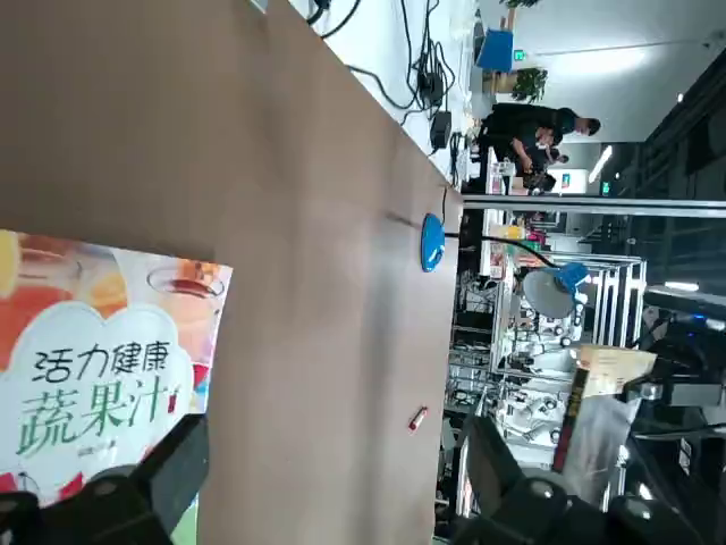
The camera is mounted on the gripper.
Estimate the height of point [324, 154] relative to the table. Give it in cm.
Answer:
0.0 centimeters.
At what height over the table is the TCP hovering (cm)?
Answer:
17.8 centimeters.
